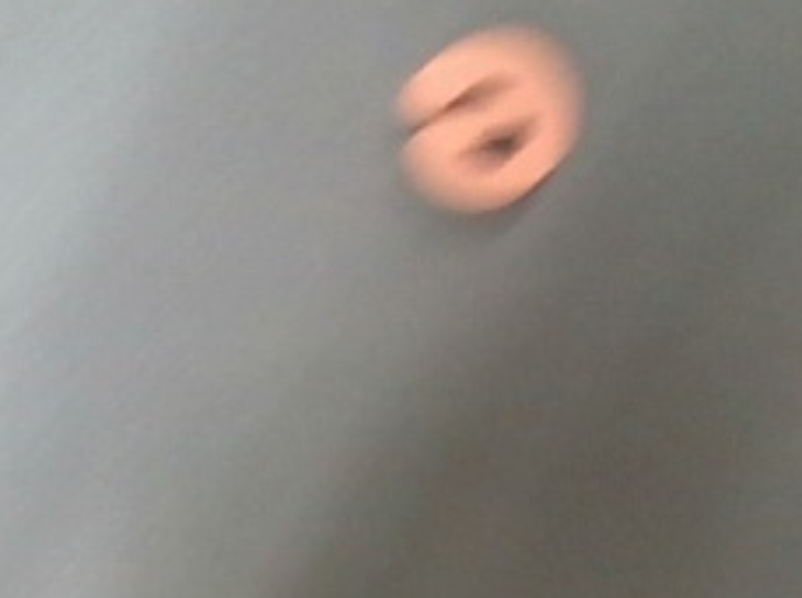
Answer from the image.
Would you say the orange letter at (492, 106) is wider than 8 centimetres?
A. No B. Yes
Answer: A.
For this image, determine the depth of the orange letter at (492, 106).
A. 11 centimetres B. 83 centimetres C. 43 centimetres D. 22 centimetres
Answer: D.
